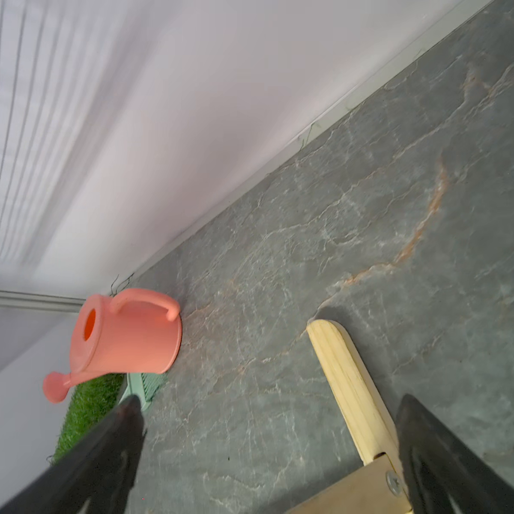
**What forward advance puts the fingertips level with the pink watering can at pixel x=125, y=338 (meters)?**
Approx. 0.225 m.

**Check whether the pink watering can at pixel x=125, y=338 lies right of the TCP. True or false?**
False.

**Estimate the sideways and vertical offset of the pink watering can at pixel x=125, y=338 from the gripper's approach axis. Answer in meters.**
0.187 m to the left, 0.177 m down.

